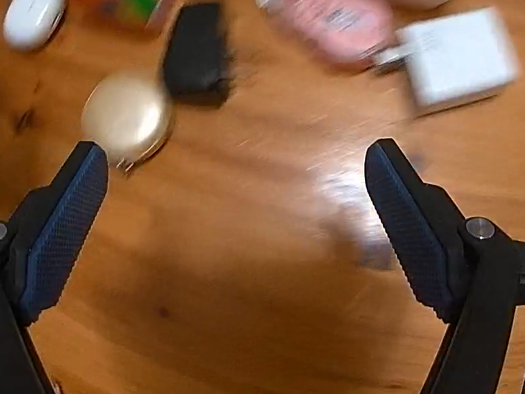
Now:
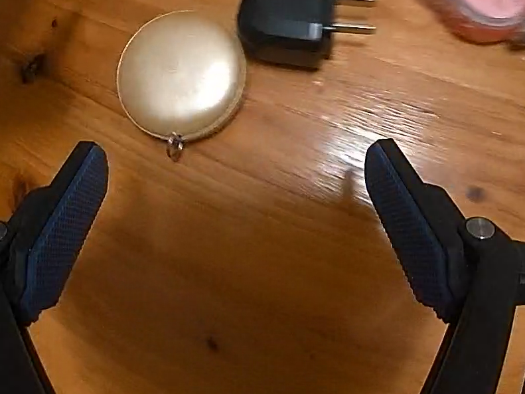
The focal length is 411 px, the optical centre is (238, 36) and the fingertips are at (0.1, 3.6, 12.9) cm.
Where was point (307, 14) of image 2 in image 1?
[205, 69]
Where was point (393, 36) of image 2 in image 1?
[277, 75]
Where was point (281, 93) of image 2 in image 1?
[196, 125]
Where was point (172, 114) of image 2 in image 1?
[120, 145]
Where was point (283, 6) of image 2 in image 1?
[188, 64]
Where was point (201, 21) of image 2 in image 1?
[136, 78]
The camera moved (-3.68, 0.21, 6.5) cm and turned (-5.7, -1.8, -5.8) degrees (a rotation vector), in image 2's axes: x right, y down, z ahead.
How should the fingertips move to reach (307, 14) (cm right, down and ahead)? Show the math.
In image 1: (205, 69)
Lens distortion: small
Corrected for the turn = (205, 69) rotated by (5.7, 1.8, 5.8) degrees = (217, 25)
Parallax in x = 217 - 307 = -90 px
Pixels from centre = 217 - 238 = -21 px
Depth = (focal length · move right - pixels from centre · move ahead) / parallax = (411 · (-3.68) - (-21) · 6.5) / (-90) = (-1512.48 - (-136.5)) / (-90) = -1375.98 / (-90) = 15.3 cm
Right of the camera = (x - centre x) · depth / focal length = (307 - 238) · 15.3 / 411 = 2.6 cm
Down from the camera = (y - centre y) · depth / focal length = (14 - 36) · 15.3 / 411 = -0.8 cm
From the fingertips = (right, down, depth) - fingertips = (2.6, -0.8, 15.3) - (0.1, 3.6, 12.9) = (2.5, -4.4, 2.4) cm
Would closing now pinch that exact spot? no
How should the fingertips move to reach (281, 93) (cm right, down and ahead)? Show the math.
In image 1: (196, 125)
Lens distortion: small
Corrected for the turn = (196, 125) rotated by (5.7, 1.8, 5.8) degrees = (203, 79)
Parallax in x = 203 - 281 = -78 px
Pixels from centre = 203 - 238 = -35 px
Depth = (focal length · move right - pixels from centre · move ahead) / parallax = (411 · (-3.68) - (-35) · 6.5) / (-78) = (-1512.48 - (-227.5)) / (-78) = -1284.98 / (-78) = 16.5 cm
Right of the camera = (x - centre x) · depth / focal length = (281 - 238) · 16.5 / 411 = 1.7 cm
Down from the camera = (y - centre y) · depth / focal length = (93 - 36) · 16.5 / 411 = 2.3 cm
From the fingertips = (right, down, depth) - fingertips = (1.7, 2.3, 16.5) - (0.1, 3.6, 12.9) = (1.6, -1.3, 3.6) cm
Would closing now pinch that exact spot? no
